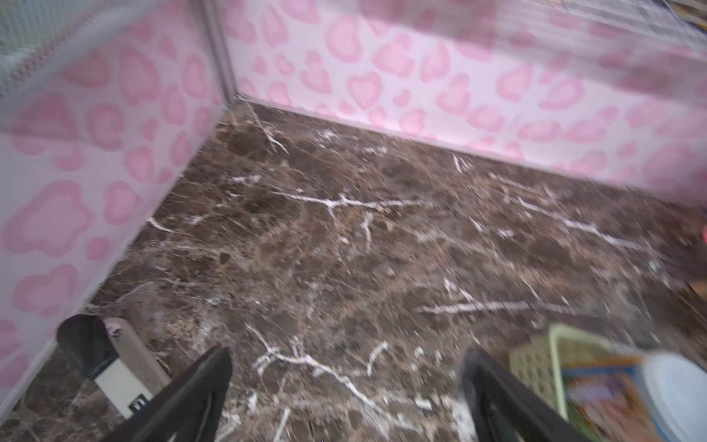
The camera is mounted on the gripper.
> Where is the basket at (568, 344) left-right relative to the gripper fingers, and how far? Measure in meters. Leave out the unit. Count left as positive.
-0.238
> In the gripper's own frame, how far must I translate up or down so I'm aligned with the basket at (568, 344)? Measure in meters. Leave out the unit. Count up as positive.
-0.144
